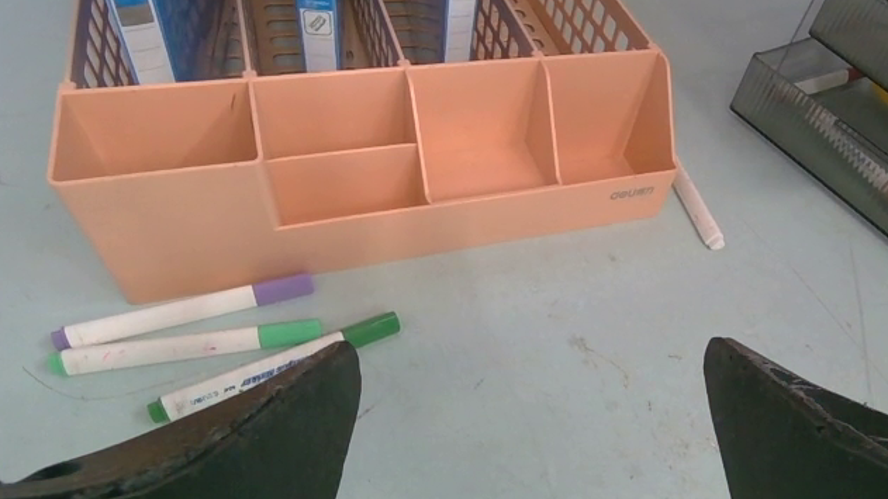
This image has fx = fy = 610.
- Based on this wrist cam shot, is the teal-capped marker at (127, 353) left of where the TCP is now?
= yes
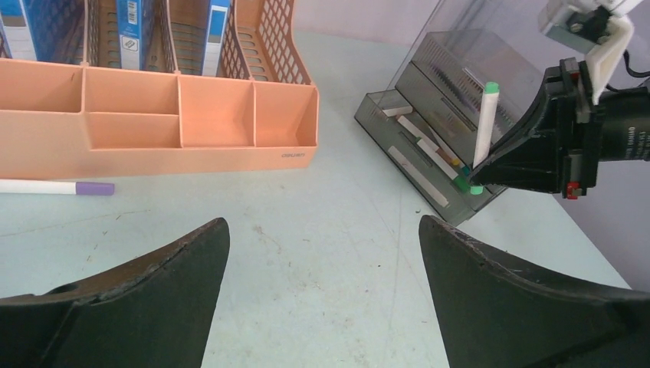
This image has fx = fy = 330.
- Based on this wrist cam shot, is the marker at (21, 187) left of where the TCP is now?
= yes
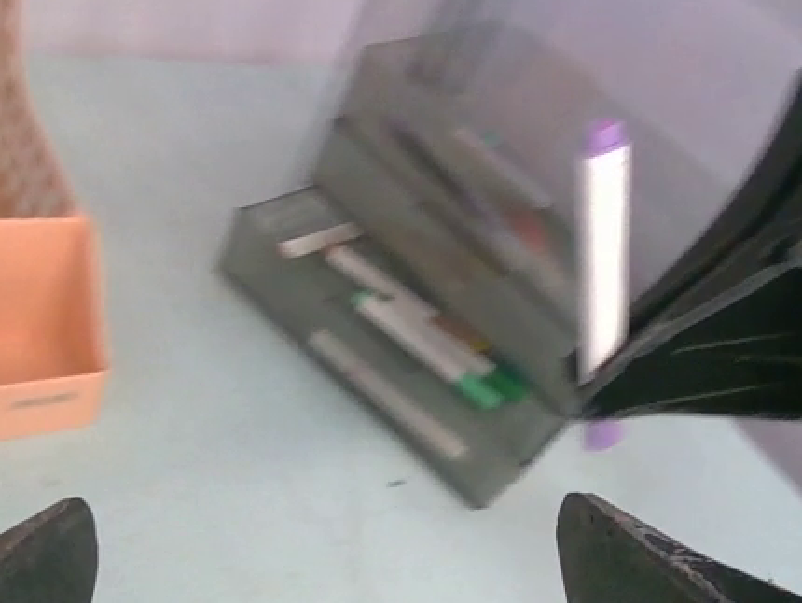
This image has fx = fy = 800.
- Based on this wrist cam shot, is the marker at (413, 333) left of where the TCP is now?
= no
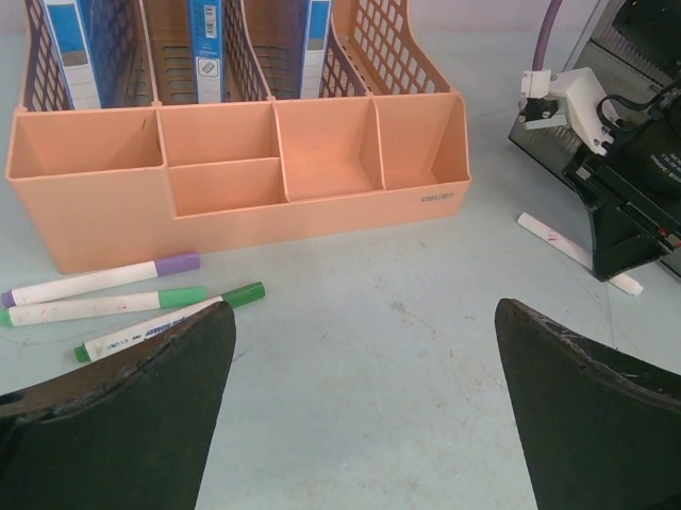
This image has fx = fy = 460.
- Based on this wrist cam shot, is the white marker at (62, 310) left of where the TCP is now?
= yes
